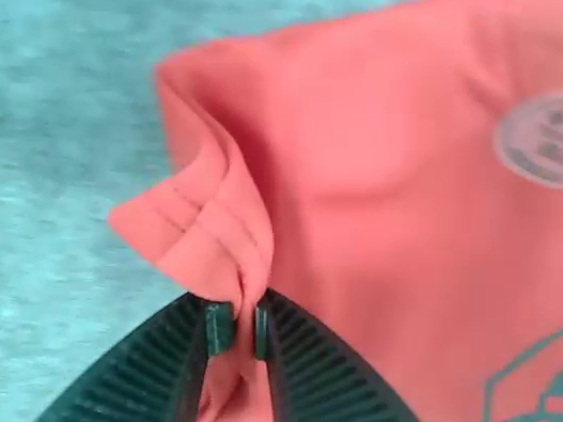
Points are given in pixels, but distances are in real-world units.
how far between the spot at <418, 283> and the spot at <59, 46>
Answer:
~131 mm
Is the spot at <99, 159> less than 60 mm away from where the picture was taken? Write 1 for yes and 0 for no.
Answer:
0
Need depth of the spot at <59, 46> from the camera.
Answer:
~135 mm
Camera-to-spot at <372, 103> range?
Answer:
~135 mm
